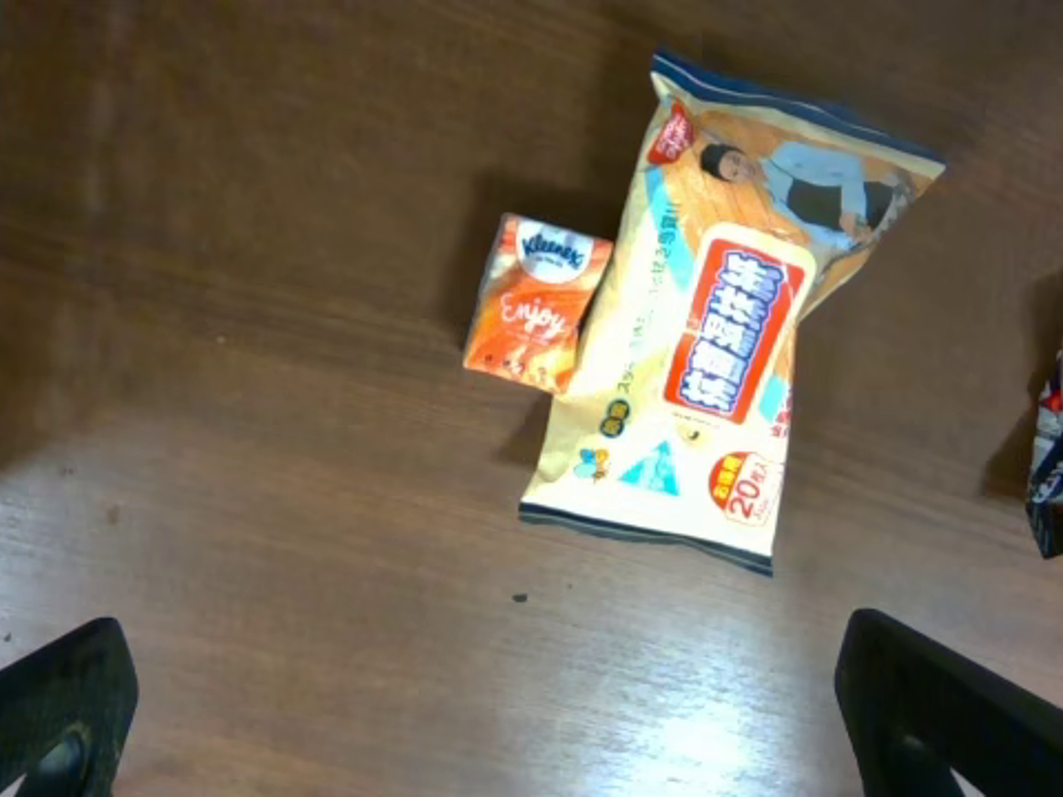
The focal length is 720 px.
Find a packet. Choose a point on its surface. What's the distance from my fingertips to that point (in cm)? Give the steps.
Where the fingertips would meet: at (485, 654), depth ≈ 9.5 cm
Packet: at (778, 187), depth ≈ 32.6 cm
Ahead = object depth - fingertip depth = 32.6 - 9.5 = 23.1 cm
Right of the fingertips ≈ 13.1 cm
Down from the fingertips ≈ -13.1 cm
Distance = √(ahead² + right² + down²) = √(23.1² + 13.1² + (-13.1)²) = 29.6 cm
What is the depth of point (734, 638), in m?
0.408
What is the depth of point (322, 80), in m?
0.333
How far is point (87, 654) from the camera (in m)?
0.085
